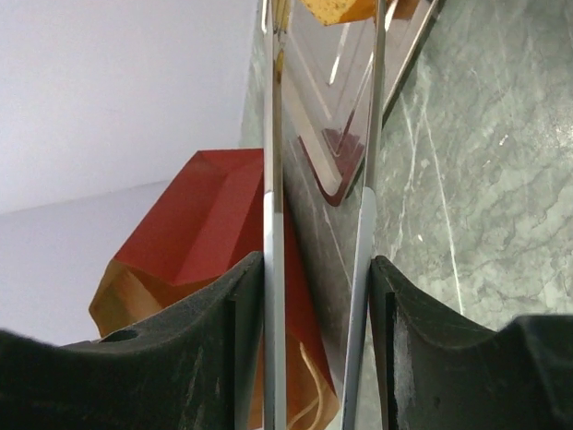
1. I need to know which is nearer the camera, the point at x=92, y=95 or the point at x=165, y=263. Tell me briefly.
It's the point at x=165, y=263.
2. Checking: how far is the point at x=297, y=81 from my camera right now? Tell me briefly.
Around 0.429 m.
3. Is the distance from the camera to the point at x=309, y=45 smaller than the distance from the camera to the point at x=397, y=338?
nope
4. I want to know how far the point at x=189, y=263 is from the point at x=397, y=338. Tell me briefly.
Looks like 0.362 m.
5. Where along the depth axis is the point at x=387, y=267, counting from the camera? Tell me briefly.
Its depth is about 0.122 m.
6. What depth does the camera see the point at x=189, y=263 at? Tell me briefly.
Looks like 0.414 m.
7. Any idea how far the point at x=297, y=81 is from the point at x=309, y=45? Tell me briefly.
I get 0.058 m.
